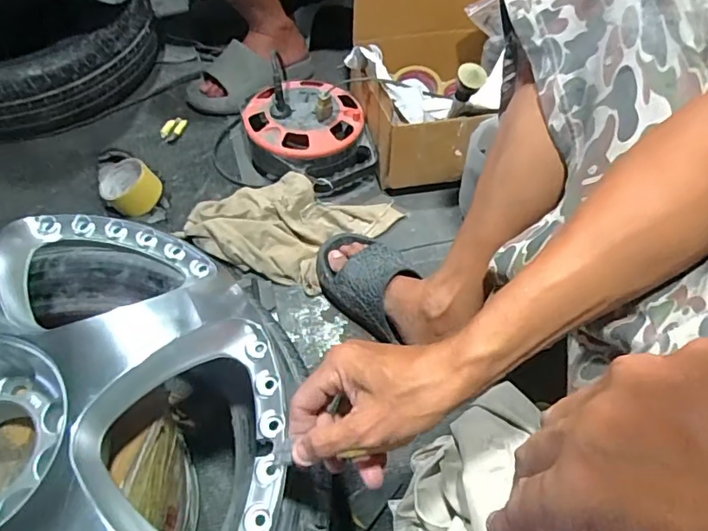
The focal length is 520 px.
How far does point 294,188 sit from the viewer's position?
80.4 centimetres

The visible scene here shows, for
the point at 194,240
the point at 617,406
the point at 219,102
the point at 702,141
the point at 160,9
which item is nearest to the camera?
the point at 617,406

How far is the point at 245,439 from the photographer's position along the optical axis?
48.0cm

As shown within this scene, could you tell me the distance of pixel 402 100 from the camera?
79.2 cm

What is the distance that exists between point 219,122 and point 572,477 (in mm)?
986

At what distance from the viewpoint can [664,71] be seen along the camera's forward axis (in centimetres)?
39.9

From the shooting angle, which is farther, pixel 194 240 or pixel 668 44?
pixel 194 240

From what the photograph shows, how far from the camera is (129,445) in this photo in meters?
0.416

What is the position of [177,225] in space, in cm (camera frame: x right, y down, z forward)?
(-28.5, -6.5, 82.9)

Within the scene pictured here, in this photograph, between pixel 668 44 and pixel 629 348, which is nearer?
pixel 629 348

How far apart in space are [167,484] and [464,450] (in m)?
0.286

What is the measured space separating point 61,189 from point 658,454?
96.5 centimetres

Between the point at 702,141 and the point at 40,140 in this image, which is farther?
the point at 40,140

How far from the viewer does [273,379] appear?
41.4cm

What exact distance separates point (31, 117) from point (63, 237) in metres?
0.570

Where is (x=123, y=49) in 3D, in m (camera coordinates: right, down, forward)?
(-0.434, -0.407, 0.971)

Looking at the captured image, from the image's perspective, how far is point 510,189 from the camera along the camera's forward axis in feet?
1.764

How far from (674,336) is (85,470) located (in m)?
0.377

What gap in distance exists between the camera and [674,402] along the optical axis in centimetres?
12.2

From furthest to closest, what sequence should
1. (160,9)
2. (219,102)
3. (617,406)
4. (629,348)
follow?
(160,9)
(219,102)
(629,348)
(617,406)

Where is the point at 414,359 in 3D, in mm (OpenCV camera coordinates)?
(40, 63, 346)

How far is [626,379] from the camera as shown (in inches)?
5.55

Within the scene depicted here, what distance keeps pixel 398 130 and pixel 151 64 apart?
0.621 metres
